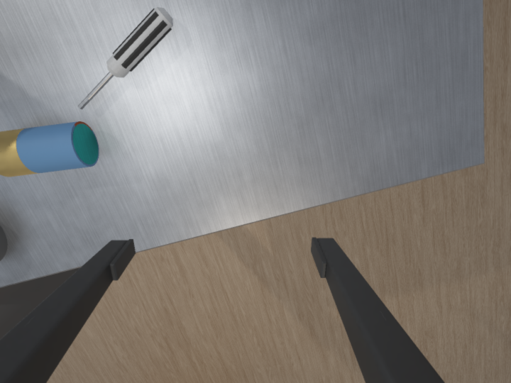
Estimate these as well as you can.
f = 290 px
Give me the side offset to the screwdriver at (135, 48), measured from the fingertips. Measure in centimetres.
left 6.5
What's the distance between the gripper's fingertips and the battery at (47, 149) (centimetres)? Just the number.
15.9
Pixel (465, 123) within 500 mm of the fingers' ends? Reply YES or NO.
YES
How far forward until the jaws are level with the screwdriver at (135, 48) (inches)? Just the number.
4.6
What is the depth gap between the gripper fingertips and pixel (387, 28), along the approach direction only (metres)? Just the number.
0.130
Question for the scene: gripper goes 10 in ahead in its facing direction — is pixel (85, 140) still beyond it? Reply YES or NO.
NO
